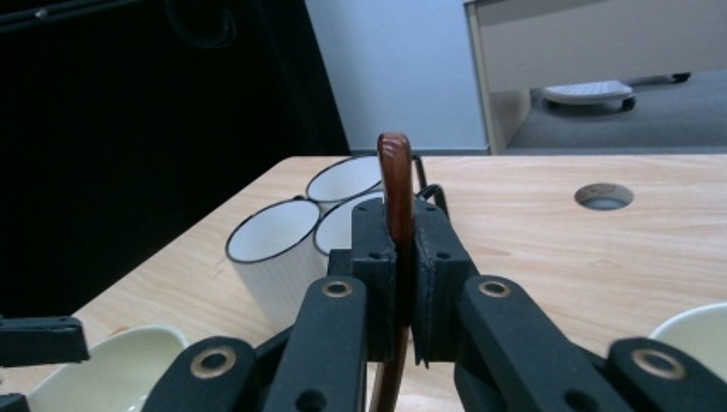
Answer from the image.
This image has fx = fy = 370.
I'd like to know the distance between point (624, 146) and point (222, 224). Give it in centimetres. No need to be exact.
149 centimetres.

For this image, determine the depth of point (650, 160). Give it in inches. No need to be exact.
15 inches.

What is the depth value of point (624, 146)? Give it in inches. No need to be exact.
55 inches.

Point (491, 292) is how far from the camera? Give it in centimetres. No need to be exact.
7 centimetres.

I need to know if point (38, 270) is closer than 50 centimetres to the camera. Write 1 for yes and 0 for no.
0

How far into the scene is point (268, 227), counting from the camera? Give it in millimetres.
352 millimetres.

